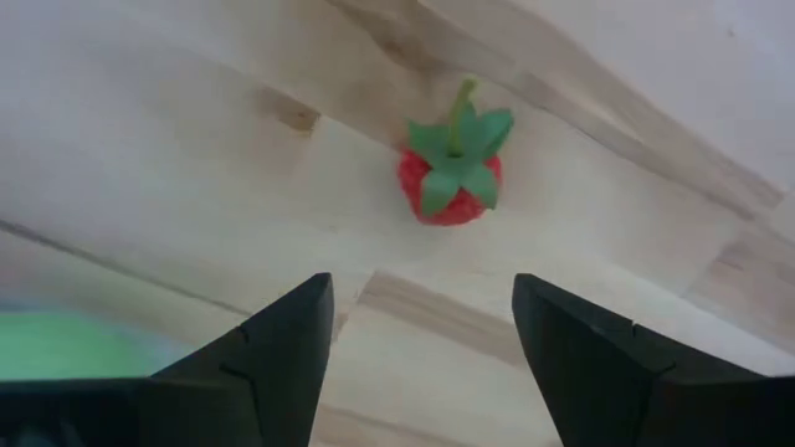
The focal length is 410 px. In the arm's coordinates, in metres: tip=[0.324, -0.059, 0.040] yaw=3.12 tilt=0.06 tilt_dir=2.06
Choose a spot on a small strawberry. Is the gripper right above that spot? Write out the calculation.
Small strawberry: at (449, 169)
Where the gripper would land: (420, 221)
Error right in the image ≈ 0.005 m
Error up in the image ≈ 0.027 m
Image right, in the arm's axes = (cos(yaw), sin(yaw)) = (cos(3.12), sin(3.12)) = (-1.000, 0.022)
Image up, in the arm's axes = (-sin(yaw), cos(yaw)) = (-0.022, -1.000)
Move = error right × image right + error up × image up = 0.005 × (-1.000, 0.022) + 0.027 × (-0.022, -1.000) = (-0.006, -0.027) m
Goal = tip + move = (0.324, -0.059) + (-0.006, -0.027) = (0.318, -0.086) m
Distance to move = √((-0.006)² + (-0.027)²) = 0.028 m
Lined up (within 0.02 m)? 0.028 ≥ 0.02, so no
